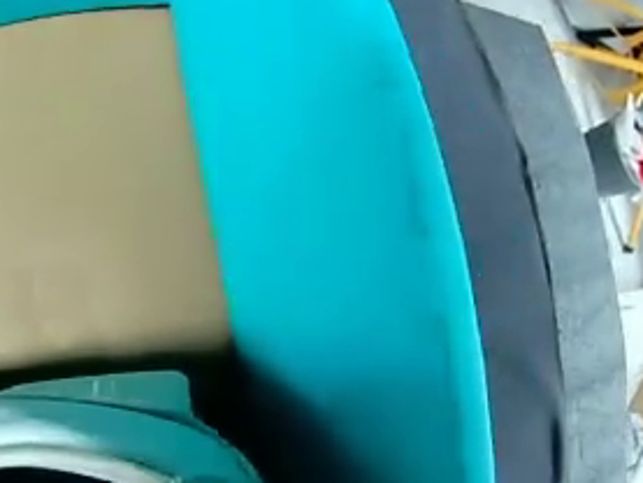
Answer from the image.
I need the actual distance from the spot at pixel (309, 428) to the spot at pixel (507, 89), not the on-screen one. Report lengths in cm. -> Roughly 28.4 cm
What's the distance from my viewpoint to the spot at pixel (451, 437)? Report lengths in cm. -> Roughly 8.4 cm
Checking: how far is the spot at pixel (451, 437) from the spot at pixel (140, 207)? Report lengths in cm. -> Roughly 15.6 cm
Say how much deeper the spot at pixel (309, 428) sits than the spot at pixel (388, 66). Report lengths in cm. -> Roughly 5.3 cm
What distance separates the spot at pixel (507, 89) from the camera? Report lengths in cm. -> Roughly 32.3 cm
